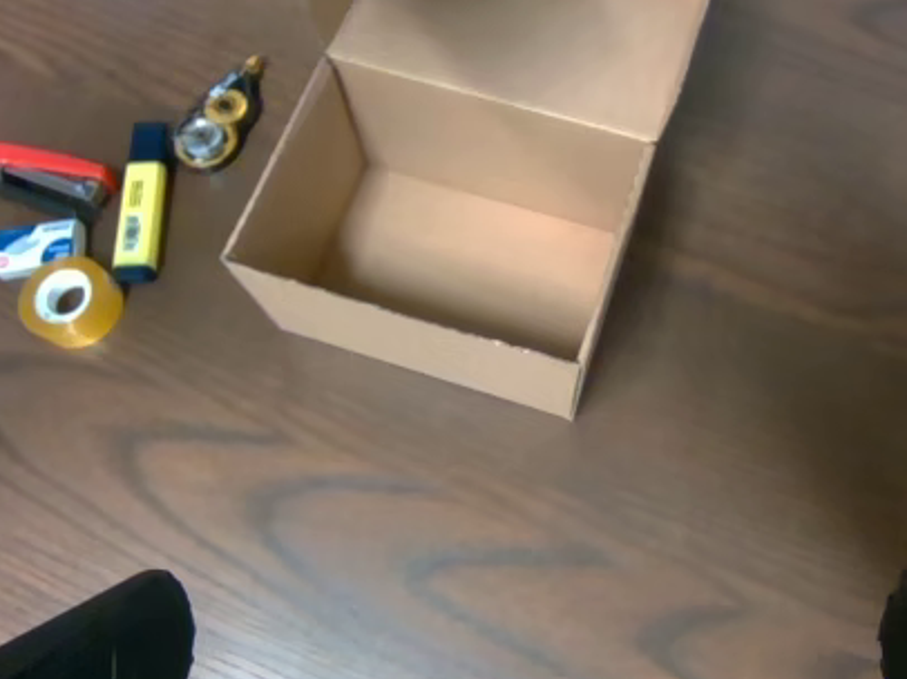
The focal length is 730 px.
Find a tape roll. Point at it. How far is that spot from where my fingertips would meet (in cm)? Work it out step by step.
Where the fingertips would meet: at (523, 626), depth ≈ 9.5 cm
Tape roll: at (72, 298), depth ≈ 45.8 cm
Forward = object depth - fingertip depth = 45.8 - 9.5 = 36.3 cm
Right of the fingertips ≈ -28.8 cm
Down from the fingertips ≈ -7.4 cm
Straight-line distance = sqrt(forward^2 + right^2 + down^2) = sqrt(36.3^2 + (-28.8)^2 + (-7.4)^2) = 46.9 cm
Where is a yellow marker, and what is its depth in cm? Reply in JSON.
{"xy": [146, 170], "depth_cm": 47.7}
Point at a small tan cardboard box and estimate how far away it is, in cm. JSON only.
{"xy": [425, 251], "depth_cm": 47.3}
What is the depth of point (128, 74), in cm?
52.2
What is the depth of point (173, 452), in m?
0.431
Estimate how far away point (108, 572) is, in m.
0.409
